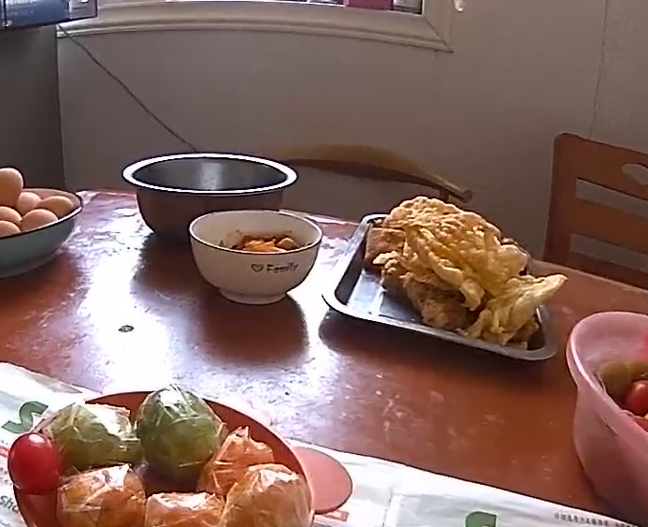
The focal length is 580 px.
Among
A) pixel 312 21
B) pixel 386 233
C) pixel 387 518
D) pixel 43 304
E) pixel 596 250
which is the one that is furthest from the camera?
pixel 312 21

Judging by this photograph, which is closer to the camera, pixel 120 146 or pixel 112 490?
pixel 112 490

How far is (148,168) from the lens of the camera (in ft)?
2.154

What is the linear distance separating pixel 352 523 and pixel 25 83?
120.8 cm

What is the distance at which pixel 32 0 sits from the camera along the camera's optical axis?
0.890 metres

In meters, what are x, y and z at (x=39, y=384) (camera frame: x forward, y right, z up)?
(0.340, -0.187, -0.075)

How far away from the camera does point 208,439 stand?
0.276m

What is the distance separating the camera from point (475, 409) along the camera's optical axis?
0.392 m

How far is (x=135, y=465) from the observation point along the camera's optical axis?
0.266 m

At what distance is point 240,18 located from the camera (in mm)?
1234

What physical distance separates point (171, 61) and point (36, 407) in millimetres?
1126

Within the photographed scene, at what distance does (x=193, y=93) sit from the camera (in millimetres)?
1302

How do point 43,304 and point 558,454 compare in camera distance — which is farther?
point 43,304

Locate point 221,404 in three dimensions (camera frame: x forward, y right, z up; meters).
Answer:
(0.316, -0.058, -0.080)

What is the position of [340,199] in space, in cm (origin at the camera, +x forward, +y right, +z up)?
(135.4, 4.2, 15.1)

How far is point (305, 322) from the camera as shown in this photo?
1.564ft

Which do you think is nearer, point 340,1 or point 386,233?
point 386,233

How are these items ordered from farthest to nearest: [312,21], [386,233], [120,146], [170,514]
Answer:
[120,146] → [312,21] → [386,233] → [170,514]

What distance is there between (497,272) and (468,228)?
0.169ft

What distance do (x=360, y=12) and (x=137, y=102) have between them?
560mm

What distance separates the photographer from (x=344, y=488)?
0.878 feet

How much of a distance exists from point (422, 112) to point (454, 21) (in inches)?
9.16

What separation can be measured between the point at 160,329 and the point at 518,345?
0.299 meters
